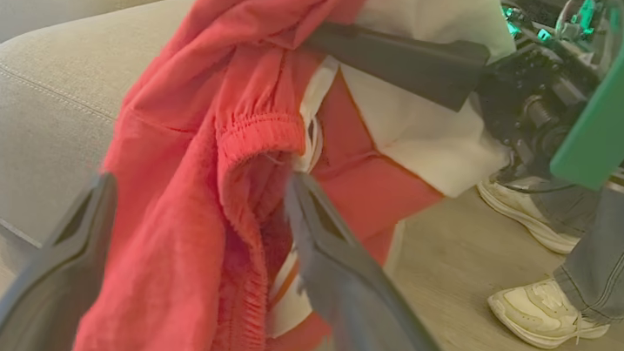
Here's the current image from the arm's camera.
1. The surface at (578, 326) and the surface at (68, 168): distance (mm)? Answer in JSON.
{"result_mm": 947}
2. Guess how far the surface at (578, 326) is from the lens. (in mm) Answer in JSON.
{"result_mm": 931}
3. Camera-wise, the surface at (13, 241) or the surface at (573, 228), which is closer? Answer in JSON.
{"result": "surface at (13, 241)"}
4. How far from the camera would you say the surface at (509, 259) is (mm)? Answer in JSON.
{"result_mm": 1139}
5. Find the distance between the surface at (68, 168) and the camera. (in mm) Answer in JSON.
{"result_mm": 444}
